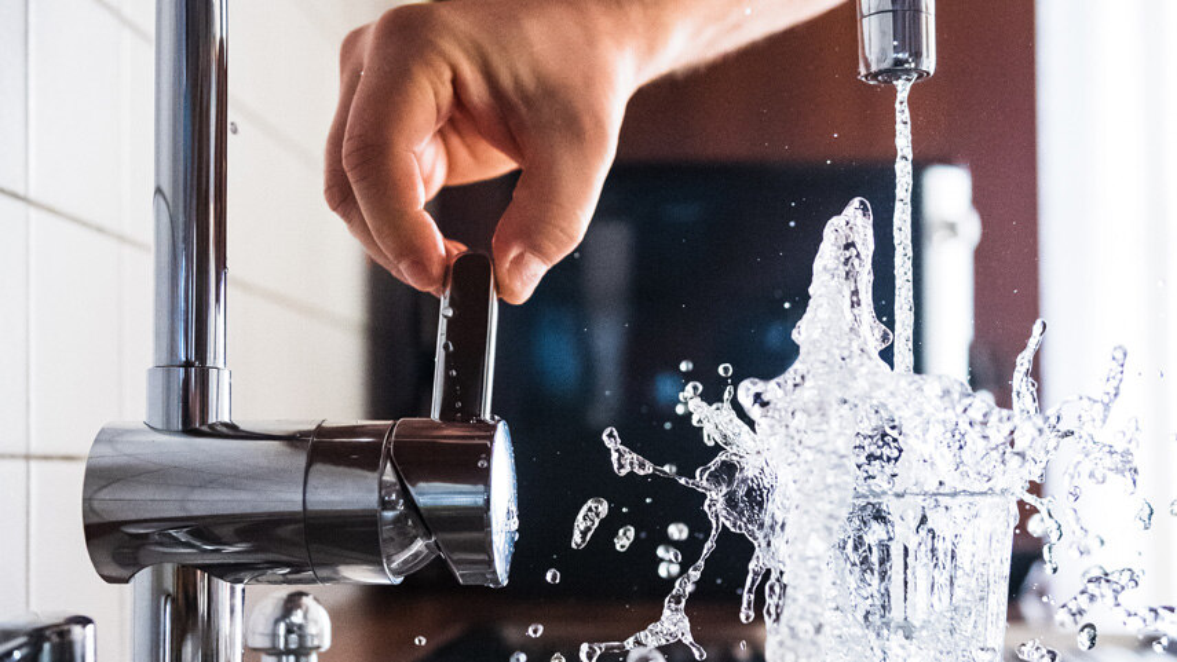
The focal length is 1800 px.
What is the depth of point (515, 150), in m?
0.736
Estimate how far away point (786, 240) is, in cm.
75.2
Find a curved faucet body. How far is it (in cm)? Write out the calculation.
Position in the image: (302, 501)
Opposite edges: (83, 501), (512, 501)
Apparent size = 512 - 83 = 429 px
True size ≈ 13.0 cm
Distance from the camera = focal length * true size / apparent size = 1800 * 13.0 / 429 = 54.5 cm
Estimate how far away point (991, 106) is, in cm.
75.4
